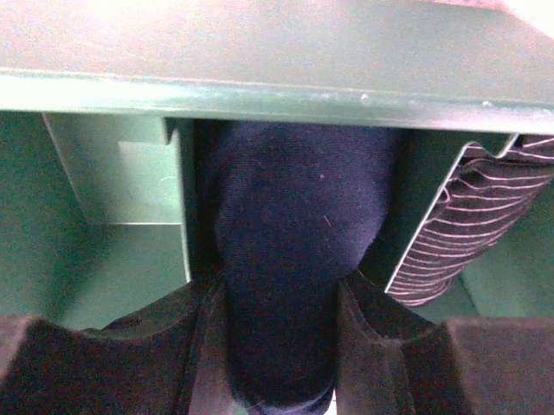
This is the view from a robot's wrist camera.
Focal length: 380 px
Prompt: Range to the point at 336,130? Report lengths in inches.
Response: I'd say 3.5 inches.

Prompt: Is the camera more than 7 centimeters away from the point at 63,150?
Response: yep

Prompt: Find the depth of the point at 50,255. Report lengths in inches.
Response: Somewhere near 5.7 inches.

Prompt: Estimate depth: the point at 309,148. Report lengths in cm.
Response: The camera is 8.9 centimeters from the point at 309,148.

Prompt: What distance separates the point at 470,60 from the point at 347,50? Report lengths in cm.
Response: The distance is about 2.5 centimeters.

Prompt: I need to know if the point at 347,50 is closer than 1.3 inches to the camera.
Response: nope

